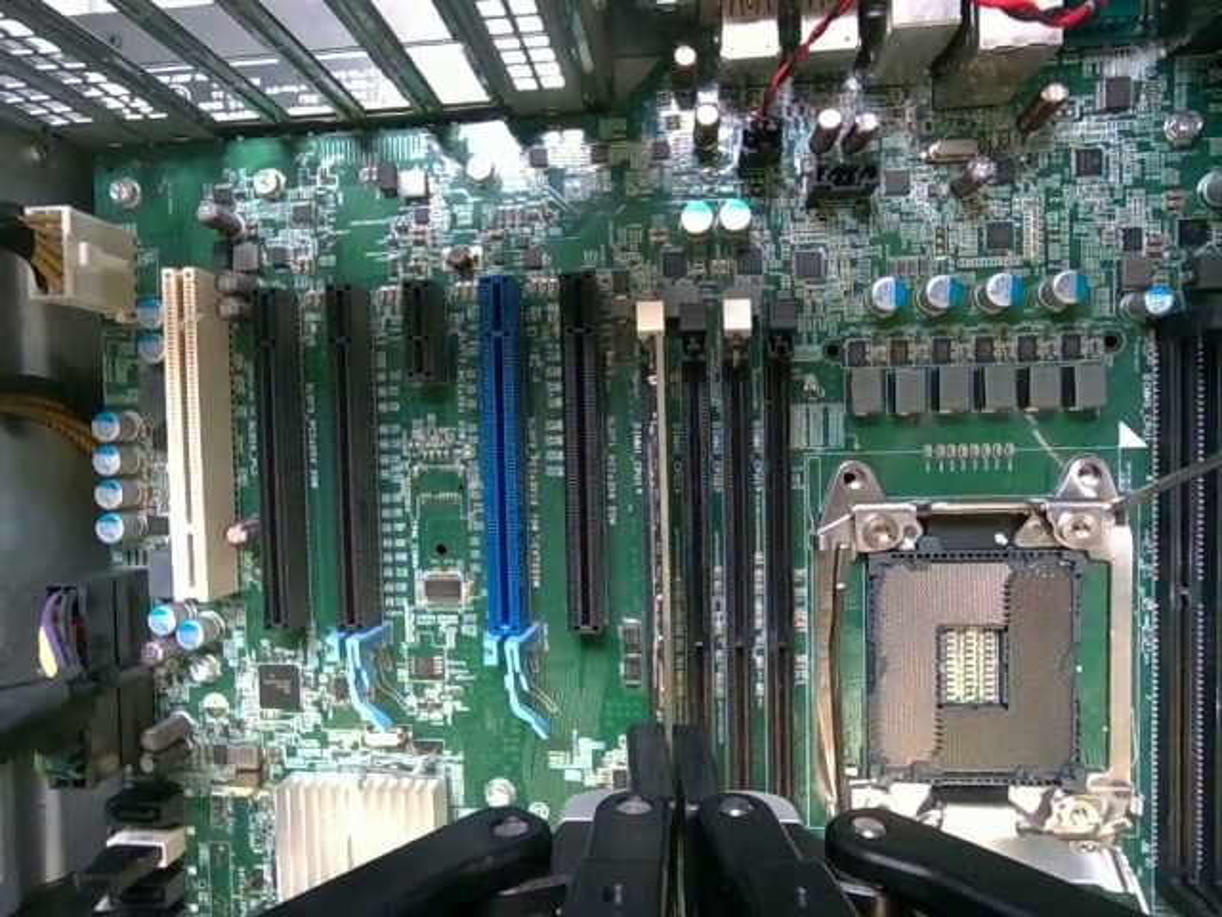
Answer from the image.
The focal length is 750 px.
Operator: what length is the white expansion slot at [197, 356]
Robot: 0.085 metres
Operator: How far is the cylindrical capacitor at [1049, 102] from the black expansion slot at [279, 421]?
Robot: 0.201 metres
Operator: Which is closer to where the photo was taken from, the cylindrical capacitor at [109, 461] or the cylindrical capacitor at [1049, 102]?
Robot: the cylindrical capacitor at [1049, 102]
